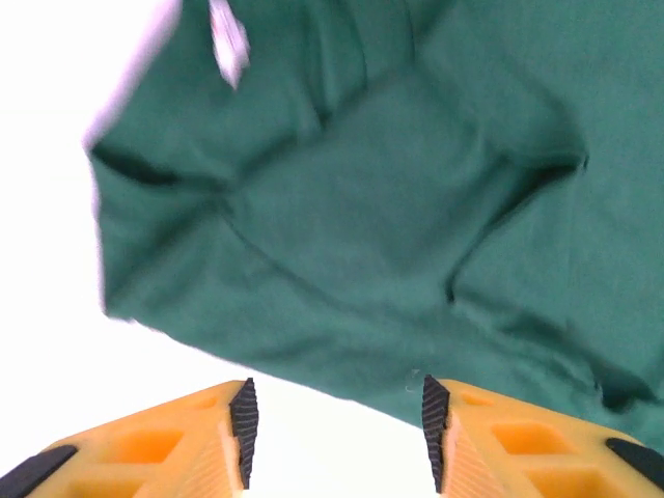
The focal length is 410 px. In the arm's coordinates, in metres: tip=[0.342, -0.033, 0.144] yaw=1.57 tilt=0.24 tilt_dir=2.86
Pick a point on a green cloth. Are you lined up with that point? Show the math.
Green cloth: pixel (394, 206)
Spot straight below the gripper: (322, 263)
Offset right in the picture ≈ 0.038 m
Offset up in the picture ≈ 0.029 m
Picture right, in the arm's axes = (cos(yaw), sin(yaw)) = (cos(1.57), sin(1.57)) = (0.001, 1.000)
Picture up, in the arm's axes = (-sin(yaw), cos(yaw)) = (-1.000, 0.001)
Move = offset right × picture right + offset up × picture up = 0.038 × (0.001, 1.000) + 0.029 × (-1.000, 0.001) = (-0.029, 0.038) m
Target = tip + move = (0.342, -0.033) + (-0.029, 0.038) = (0.313, 0.005) m
Distance to move = √((-0.029)² + 0.038²) = 0.048 m
Lined up (within 0.02 m)? 0.048 ≥ 0.02, so no
